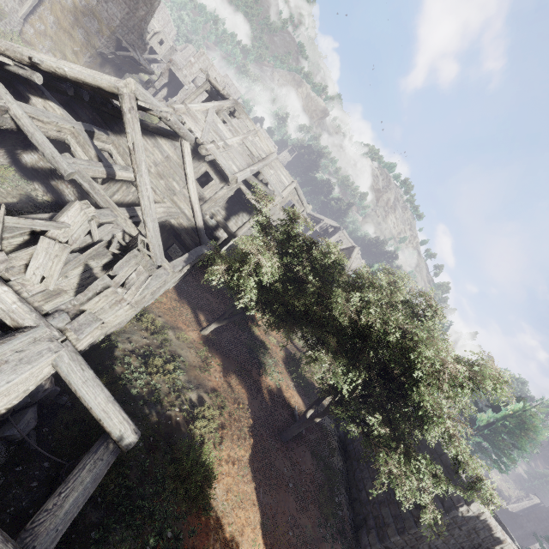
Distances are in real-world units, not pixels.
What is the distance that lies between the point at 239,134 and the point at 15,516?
1925 centimetres

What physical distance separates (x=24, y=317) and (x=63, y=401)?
3.83 m

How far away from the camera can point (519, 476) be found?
5825 centimetres

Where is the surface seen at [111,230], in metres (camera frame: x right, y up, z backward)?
(-4.83, 1.31, -8.16)

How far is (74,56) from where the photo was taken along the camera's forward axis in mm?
24250

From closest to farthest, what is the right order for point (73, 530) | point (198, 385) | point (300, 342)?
point (73, 530), point (198, 385), point (300, 342)

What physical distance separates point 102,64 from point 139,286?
30.3 metres

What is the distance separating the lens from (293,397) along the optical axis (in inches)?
591

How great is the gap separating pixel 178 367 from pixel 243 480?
4.48 m

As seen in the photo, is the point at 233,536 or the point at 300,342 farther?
the point at 300,342

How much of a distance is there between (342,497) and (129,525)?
9951 mm

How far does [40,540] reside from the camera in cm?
407

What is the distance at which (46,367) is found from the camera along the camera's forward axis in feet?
16.5

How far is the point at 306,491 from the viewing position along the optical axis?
10.7 m

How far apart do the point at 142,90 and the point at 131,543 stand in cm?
1179

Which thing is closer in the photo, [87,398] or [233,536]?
[87,398]

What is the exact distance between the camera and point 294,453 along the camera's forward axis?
1148 cm

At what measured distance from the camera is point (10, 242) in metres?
5.61

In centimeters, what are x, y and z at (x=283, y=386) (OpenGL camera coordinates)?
(50, -616, -1509)

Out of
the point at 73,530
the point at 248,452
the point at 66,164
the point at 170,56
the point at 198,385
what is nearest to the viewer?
the point at 73,530

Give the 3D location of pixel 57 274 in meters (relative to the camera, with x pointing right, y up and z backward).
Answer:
(-4.37, -0.01, -5.54)

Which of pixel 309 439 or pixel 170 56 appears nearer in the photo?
pixel 309 439

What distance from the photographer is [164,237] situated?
45.9 ft
